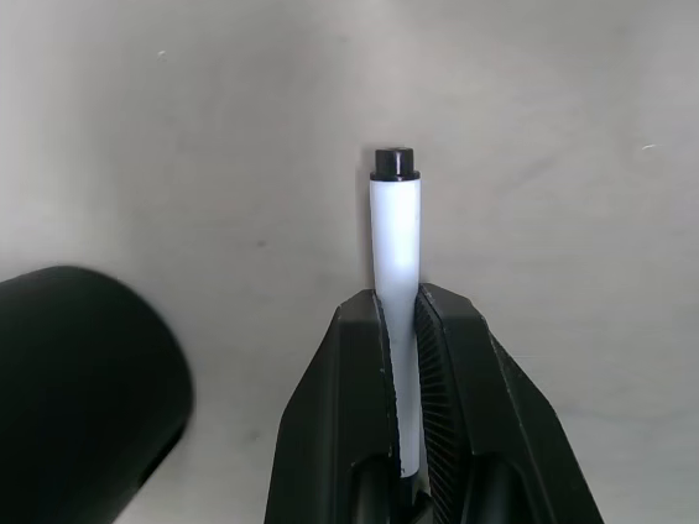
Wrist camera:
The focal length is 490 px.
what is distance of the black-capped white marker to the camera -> 8.9 centimetres.
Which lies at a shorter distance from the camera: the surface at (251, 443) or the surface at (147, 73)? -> The surface at (147, 73).
